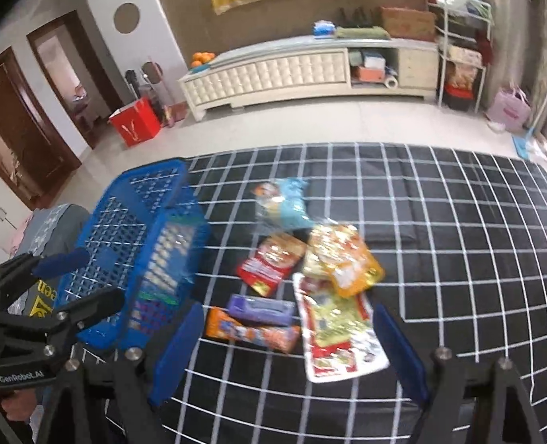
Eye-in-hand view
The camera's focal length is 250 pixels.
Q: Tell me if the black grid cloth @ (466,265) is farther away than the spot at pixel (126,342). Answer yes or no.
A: yes
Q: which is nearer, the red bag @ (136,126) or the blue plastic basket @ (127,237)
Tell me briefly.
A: Closer: the blue plastic basket
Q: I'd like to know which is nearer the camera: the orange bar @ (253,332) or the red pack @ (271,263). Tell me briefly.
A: The closer one is the orange bar.
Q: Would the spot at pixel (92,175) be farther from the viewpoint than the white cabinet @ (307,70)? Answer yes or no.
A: yes
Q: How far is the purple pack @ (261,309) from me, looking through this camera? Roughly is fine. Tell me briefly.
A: 0.27 m from the camera.
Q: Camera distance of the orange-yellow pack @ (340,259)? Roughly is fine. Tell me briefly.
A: It's about 0.28 m away.
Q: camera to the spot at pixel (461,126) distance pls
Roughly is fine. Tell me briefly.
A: The depth is 1.05 m.
